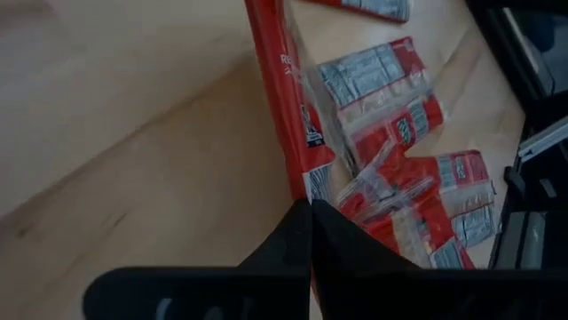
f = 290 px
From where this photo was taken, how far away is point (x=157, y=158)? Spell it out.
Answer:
One hundred fifty-nine millimetres
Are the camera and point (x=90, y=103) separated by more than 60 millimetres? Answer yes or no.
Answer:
Yes
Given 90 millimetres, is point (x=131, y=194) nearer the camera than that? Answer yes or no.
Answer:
No
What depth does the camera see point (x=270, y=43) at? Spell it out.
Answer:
One hundred two millimetres
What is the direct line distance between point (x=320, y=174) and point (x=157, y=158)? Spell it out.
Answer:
Ninety-seven millimetres
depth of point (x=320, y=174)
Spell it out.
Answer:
One hundred twelve millimetres
